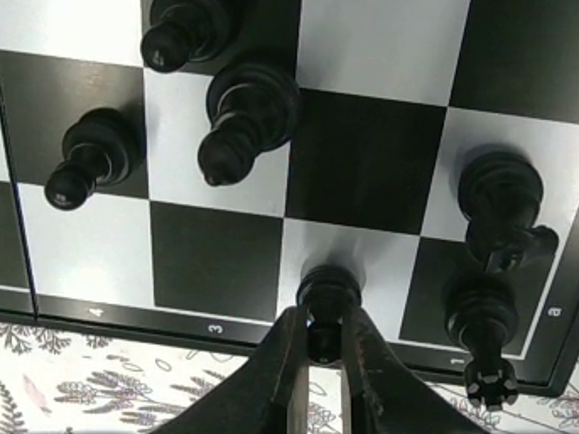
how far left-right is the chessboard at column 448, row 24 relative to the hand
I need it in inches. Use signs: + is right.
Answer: 1.0
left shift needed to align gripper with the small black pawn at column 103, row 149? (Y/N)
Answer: Y
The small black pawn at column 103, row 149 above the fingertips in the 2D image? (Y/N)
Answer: Y
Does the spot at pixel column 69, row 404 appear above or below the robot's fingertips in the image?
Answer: below
